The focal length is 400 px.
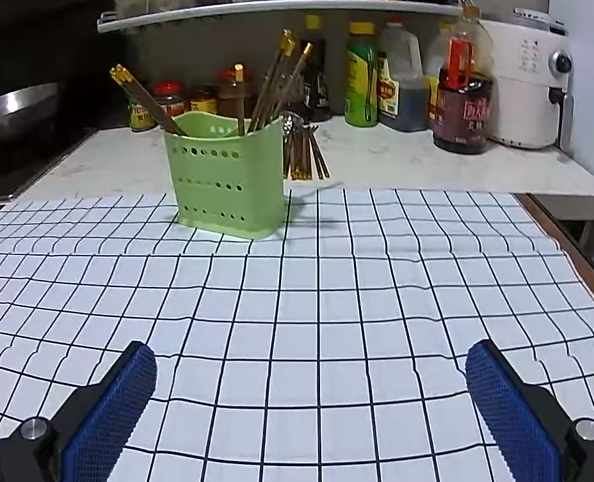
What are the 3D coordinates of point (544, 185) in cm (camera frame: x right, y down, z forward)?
(44.5, -10.0, 60.6)

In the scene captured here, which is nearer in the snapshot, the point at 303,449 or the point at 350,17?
the point at 303,449

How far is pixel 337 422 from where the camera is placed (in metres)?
0.268

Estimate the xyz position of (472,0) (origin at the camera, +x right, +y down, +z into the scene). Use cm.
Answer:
(42.2, -58.5, 75.8)

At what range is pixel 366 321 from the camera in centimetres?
35.5

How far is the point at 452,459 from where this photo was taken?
230mm

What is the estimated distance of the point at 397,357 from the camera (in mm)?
317

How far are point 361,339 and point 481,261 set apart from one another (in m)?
0.187

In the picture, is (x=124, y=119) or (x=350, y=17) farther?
(x=124, y=119)

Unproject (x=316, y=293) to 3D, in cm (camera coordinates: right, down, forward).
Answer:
(2.0, 5.2, 39.5)

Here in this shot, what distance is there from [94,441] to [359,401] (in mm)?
242

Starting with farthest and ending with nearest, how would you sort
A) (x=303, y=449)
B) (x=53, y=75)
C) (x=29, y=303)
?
(x=53, y=75) > (x=29, y=303) > (x=303, y=449)

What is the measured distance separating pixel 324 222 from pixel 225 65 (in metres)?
0.581

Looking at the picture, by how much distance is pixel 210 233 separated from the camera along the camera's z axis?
0.499m

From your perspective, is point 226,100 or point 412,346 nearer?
point 412,346

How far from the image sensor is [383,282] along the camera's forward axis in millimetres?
401

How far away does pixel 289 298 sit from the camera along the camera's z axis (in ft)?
1.275

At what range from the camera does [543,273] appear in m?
0.397

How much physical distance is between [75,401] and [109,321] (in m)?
0.318

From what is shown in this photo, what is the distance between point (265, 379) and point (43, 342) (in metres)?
0.231

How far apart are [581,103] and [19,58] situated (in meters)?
1.432

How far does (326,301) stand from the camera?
0.382m

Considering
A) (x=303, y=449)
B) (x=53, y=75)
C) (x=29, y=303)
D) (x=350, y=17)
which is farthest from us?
(x=53, y=75)
